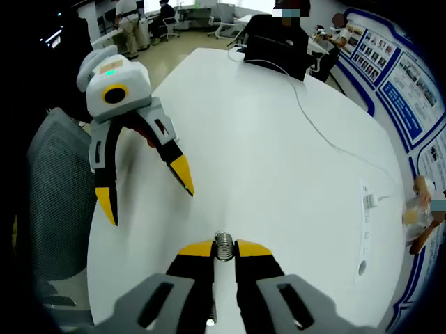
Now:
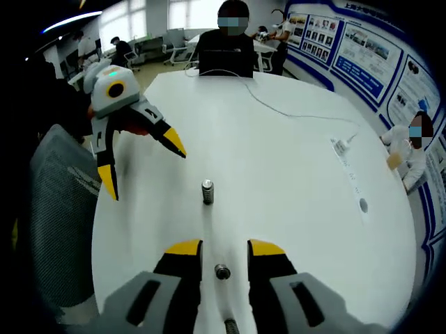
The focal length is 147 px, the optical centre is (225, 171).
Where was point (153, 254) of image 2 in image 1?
[147, 272]
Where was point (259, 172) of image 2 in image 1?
[280, 216]
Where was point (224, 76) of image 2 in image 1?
[271, 70]
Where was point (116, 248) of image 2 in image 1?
[111, 253]
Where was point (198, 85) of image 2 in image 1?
[240, 73]
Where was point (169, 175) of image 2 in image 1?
[179, 193]
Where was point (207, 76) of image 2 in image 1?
[252, 65]
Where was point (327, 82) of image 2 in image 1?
[369, 102]
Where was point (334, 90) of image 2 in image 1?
[374, 112]
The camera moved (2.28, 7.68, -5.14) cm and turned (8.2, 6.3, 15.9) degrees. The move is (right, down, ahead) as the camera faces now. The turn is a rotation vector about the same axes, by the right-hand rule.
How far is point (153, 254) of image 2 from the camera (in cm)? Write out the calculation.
In image 1: (147, 272)
Lens distortion: too large to triangulate
Depth ≈ 17.4 cm
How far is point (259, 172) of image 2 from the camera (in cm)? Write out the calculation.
In image 1: (280, 216)
Lens distortion: too large to triangulate
Depth ≈ 26.6 cm
